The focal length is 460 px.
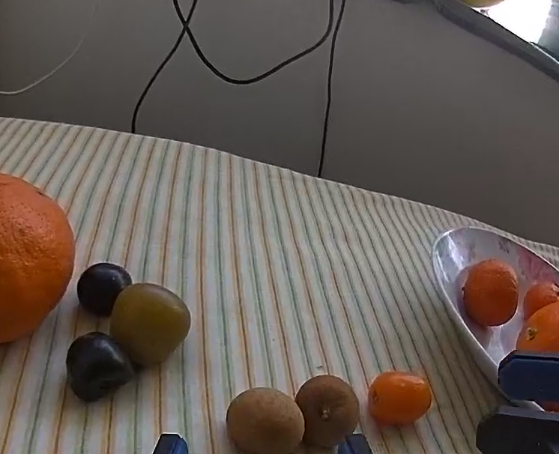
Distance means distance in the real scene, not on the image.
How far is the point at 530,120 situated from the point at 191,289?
0.544m

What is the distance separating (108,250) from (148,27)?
323 mm

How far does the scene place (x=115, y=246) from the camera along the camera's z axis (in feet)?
0.729

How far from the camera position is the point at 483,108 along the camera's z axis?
54.0 cm

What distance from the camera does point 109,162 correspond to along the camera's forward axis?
0.939 feet

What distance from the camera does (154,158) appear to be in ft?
1.001

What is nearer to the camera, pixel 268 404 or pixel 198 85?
pixel 268 404

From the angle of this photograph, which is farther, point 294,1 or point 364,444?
point 294,1

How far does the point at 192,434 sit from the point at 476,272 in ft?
0.622

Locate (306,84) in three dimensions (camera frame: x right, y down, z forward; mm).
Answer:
(31, -164, 508)

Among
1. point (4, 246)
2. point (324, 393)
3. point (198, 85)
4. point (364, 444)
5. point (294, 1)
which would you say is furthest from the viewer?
point (198, 85)

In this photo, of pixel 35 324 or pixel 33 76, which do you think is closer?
pixel 35 324

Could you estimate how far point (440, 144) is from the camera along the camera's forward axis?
566 millimetres

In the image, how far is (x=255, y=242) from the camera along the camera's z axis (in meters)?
0.260

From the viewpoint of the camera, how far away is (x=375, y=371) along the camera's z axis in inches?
8.14

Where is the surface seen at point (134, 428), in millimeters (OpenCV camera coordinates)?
(-51, 69, 144)

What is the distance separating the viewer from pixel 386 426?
7.16 inches

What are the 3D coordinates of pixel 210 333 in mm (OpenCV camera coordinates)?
(-30, 46, 194)

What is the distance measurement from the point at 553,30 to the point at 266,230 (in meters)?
0.614

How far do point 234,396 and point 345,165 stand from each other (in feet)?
1.442

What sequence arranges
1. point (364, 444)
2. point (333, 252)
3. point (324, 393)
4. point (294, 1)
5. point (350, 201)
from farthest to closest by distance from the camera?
point (294, 1)
point (350, 201)
point (333, 252)
point (324, 393)
point (364, 444)

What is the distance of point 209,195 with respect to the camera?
28.2cm

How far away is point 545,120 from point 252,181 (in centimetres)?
46.9
